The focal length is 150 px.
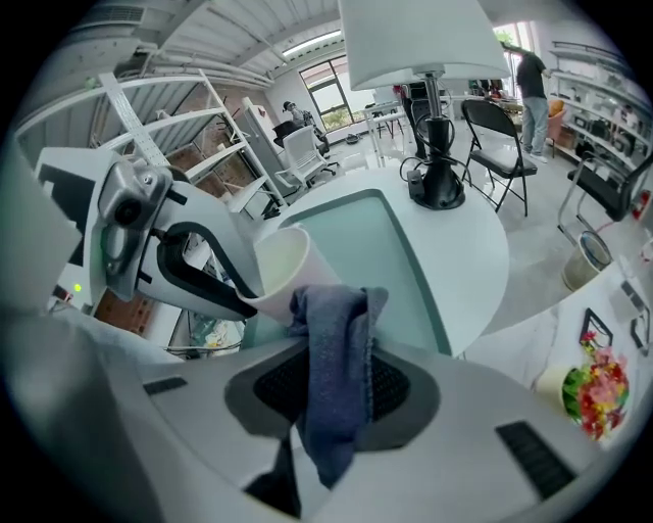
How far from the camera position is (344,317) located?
86 mm

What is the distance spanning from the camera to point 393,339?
0.444 ft

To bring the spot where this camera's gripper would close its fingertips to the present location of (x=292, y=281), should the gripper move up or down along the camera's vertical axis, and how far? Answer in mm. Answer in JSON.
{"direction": "up", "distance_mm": 36}

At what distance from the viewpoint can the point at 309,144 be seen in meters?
1.473

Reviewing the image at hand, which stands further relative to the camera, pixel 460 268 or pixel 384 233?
pixel 384 233

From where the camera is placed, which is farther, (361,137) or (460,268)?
(361,137)

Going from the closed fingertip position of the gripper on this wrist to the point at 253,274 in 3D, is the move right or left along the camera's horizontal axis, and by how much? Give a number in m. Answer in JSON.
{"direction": "left", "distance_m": 0.053}

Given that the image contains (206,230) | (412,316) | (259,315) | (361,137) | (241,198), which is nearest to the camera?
(206,230)

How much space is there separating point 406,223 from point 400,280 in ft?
0.340

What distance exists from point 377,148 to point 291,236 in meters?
2.871

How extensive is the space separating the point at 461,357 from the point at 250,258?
0.650ft

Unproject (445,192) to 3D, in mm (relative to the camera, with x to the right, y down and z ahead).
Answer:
(184, -108, 203)

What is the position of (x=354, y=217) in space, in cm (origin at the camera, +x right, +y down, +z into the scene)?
(4.4, -8.1, 28.2)

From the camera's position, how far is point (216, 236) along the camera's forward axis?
0.093m

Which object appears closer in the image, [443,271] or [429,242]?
[443,271]

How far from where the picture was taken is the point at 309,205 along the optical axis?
377 millimetres

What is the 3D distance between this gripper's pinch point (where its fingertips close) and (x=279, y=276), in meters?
0.079

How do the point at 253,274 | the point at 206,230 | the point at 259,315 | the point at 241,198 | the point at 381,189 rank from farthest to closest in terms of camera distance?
the point at 241,198, the point at 381,189, the point at 259,315, the point at 253,274, the point at 206,230

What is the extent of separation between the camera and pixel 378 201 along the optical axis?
0.285 meters

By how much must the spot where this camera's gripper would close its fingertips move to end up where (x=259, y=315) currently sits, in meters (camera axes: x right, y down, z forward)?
(-0.102, 0.031, 0.109)

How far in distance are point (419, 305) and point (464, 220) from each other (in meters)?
0.157

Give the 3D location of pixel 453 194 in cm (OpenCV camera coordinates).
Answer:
(19.9, -10.6, 20.1)

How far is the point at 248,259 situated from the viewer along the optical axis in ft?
0.357

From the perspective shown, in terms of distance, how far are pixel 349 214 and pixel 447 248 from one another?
7.25 inches

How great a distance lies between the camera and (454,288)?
0.458ft

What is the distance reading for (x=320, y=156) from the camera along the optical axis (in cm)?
162.2

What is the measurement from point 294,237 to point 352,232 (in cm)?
13.2
